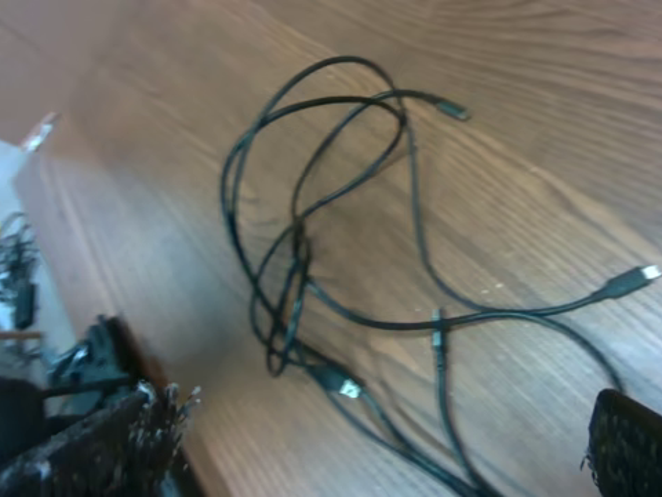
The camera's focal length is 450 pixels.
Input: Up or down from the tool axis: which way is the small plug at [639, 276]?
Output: down
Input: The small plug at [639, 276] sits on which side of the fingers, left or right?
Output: right
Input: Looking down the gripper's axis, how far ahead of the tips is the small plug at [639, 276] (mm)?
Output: ~171 millimetres
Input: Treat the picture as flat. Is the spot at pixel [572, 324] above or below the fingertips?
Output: above
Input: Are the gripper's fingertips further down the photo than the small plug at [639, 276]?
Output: yes
